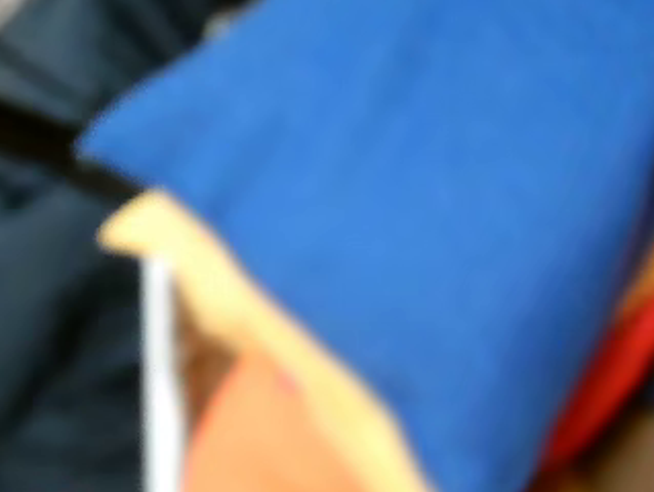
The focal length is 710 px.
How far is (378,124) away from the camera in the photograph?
0.337ft

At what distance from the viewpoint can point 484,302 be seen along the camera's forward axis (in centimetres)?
9.2

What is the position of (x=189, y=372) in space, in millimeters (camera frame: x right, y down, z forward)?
(-41, 38, 216)

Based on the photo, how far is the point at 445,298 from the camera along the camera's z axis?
3.73 inches

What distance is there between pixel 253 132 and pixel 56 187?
1.210 feet

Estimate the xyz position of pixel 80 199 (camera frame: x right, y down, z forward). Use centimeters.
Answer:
(-14.8, -2.8, 42.1)

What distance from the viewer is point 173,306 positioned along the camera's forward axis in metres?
0.230

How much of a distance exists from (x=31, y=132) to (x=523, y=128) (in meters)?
0.220

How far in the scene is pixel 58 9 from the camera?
1.547 ft

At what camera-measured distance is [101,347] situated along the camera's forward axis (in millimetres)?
415

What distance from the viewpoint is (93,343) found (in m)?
0.415

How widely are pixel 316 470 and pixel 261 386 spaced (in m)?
0.024

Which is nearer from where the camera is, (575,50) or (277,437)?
(575,50)

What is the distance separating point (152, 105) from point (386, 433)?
0.069 metres

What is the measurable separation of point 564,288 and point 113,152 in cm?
8.2

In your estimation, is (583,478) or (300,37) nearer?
(300,37)

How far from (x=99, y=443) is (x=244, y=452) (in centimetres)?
26.4

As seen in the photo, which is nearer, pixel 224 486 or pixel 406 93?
pixel 406 93

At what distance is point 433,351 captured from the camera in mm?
96

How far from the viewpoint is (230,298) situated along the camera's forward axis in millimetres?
137

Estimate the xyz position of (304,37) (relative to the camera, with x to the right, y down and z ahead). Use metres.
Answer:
(-0.004, -0.033, 0.112)
